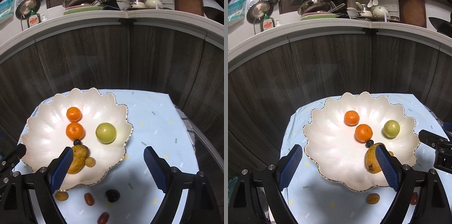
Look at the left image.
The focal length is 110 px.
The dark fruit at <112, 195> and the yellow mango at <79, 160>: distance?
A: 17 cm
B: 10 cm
B

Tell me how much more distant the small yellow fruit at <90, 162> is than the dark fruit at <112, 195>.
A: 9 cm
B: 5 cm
B

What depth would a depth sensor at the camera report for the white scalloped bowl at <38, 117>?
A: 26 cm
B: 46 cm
A

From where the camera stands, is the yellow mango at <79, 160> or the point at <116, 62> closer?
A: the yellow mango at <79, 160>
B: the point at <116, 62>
A

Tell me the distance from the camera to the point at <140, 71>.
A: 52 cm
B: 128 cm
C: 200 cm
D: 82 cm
A

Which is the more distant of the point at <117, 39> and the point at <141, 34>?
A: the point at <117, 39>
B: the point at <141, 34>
A

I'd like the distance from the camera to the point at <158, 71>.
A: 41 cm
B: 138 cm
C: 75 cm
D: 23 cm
A

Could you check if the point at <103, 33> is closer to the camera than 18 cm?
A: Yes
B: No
B

